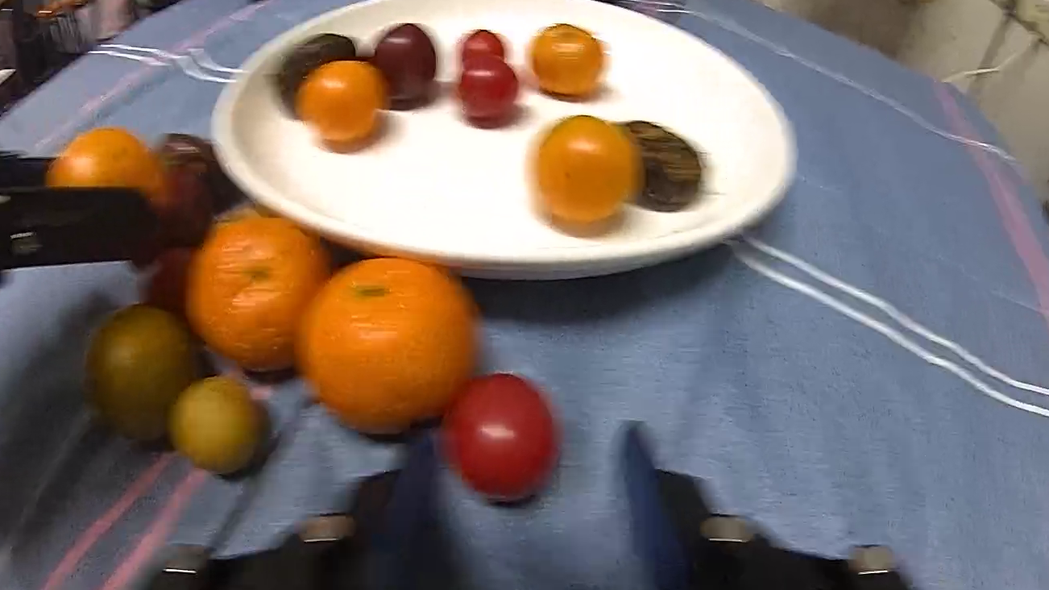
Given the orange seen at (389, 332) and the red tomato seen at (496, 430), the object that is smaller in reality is the red tomato.
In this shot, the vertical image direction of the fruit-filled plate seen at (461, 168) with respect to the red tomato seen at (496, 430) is up.
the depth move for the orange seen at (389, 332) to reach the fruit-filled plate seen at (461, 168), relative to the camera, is farther
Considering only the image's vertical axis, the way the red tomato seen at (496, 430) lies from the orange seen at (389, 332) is down.
